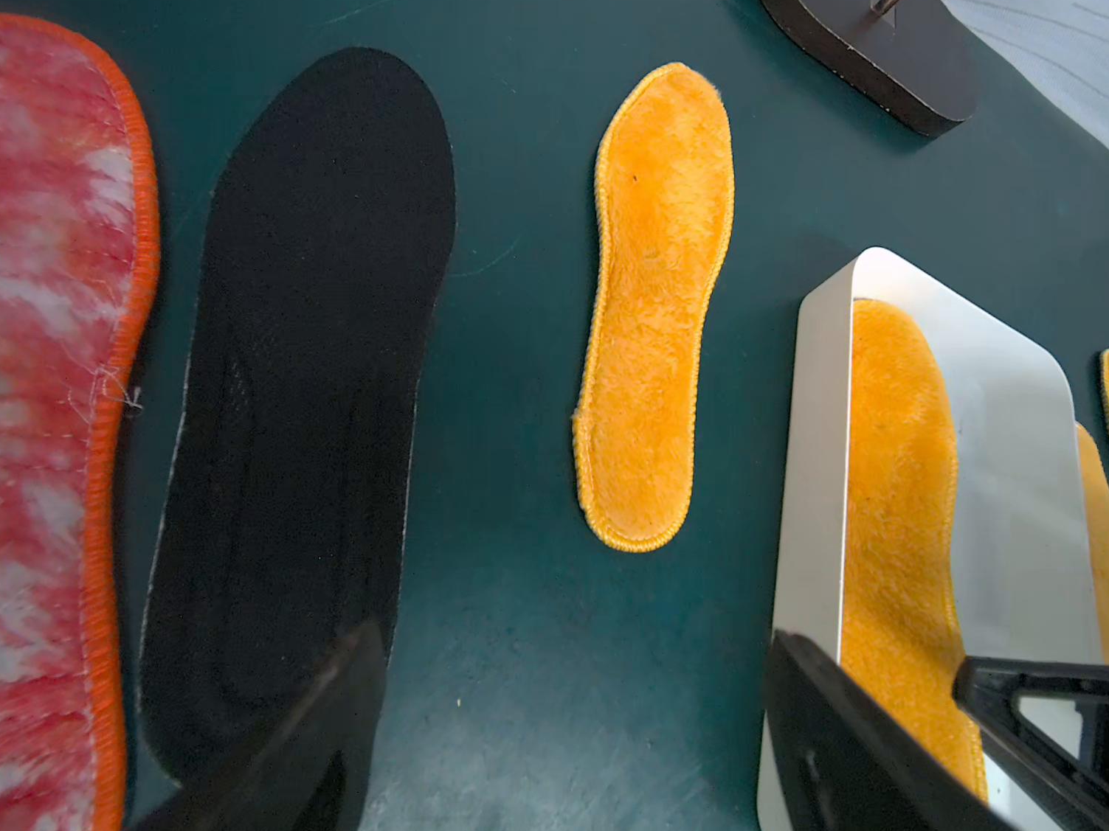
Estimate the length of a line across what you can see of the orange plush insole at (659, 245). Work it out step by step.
True span ≈ 23.6 cm
Edges: (633, 550), (675, 63)
Span in pixels = √((675 - 633)² + (550 - 63)²) = 489 px
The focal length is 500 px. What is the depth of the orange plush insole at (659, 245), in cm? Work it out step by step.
Distance = focal length · true span / span in pixels = 500 · 23.6 / 489 = 24.1 cm
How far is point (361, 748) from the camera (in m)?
0.088
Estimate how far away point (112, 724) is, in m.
0.128
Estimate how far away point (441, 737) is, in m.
0.162
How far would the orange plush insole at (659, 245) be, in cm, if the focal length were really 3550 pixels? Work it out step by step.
Distance = focal length · true span / span in pixels = 3550 · 23.6 / 489 = 171.3 cm
